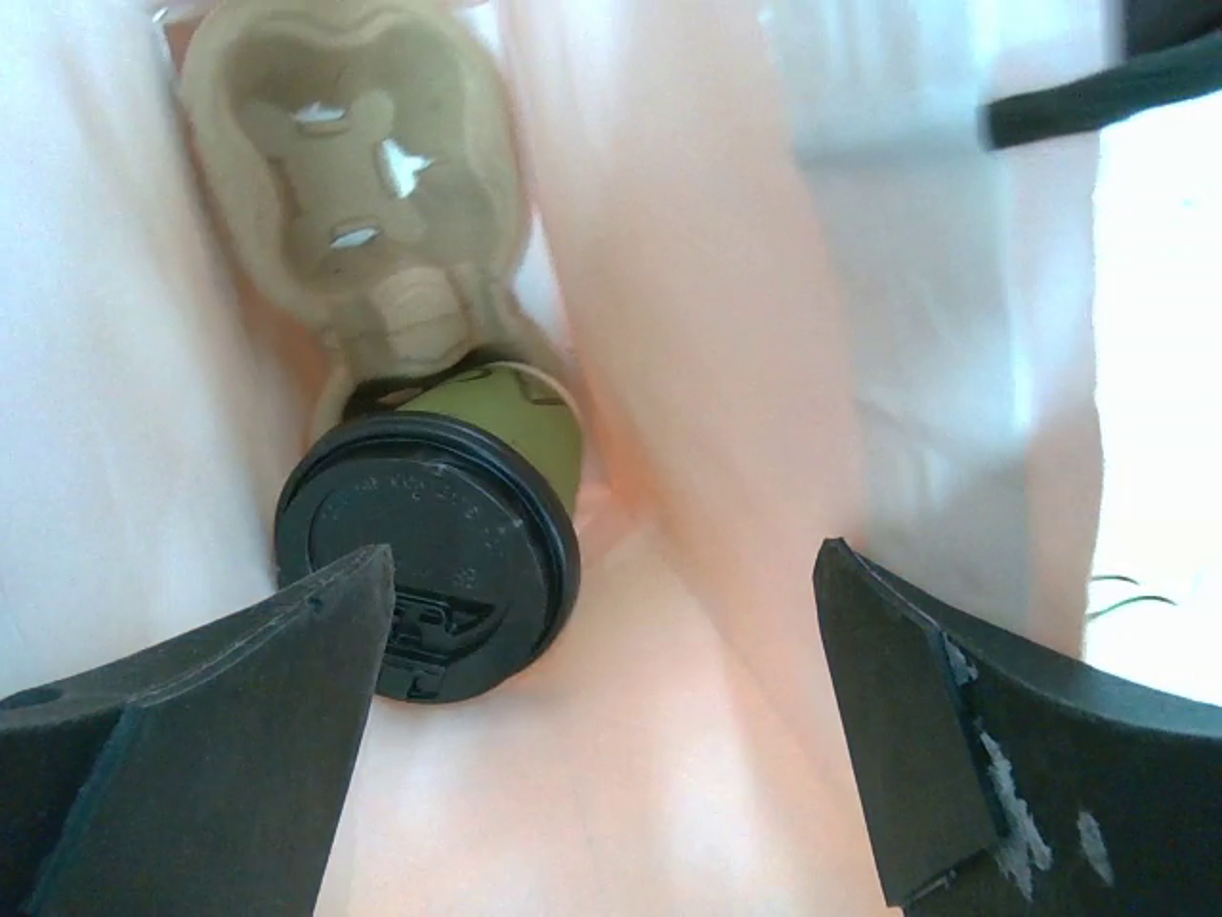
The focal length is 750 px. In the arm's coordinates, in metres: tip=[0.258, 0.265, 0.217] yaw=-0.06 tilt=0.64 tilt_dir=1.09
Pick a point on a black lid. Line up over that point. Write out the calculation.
Black lid: at (478, 530)
Going straight down, the gripper lands at: (546, 482)
Error right in the picture ~ -0.018 m
Error up in the picture ~ -0.013 m
Picture right, in the arm's axes = (cos(yaw), sin(yaw)) = (cos(-0.06), sin(-0.06)) = (0.998, -0.060)
Picture up, in the arm's axes = (-sin(yaw), cos(yaw)) = (0.060, 0.998)
Move = error right * picture right + error up * picture up = -0.018 * (0.998, -0.060) + (-0.013) * (0.060, 0.998) = (-0.019, -0.012) m
Goal = tip + move = (0.258, 0.265) + (-0.019, -0.012) = (0.239, 0.253) m
Length of the move = sqrt((-0.019)**2 + (-0.012)**2) = 0.022 m
Lined up before the move (within 0.02 m)? 0.022 >= 0.02, so no
